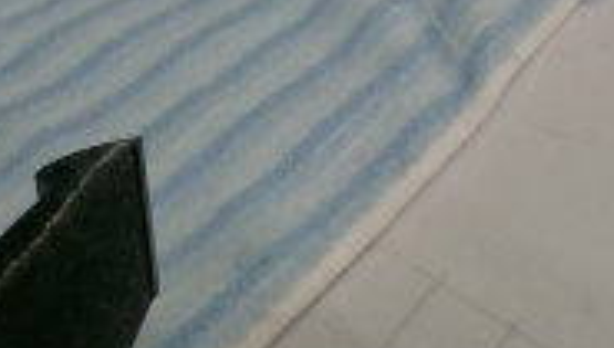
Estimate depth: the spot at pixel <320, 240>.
0.176 m
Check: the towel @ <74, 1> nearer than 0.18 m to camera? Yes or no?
no
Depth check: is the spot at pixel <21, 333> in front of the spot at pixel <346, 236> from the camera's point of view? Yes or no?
yes
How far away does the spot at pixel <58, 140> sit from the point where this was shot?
0.204 m
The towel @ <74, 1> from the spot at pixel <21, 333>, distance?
0.198 m
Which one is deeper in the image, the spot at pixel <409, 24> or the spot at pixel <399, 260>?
the spot at pixel <409, 24>
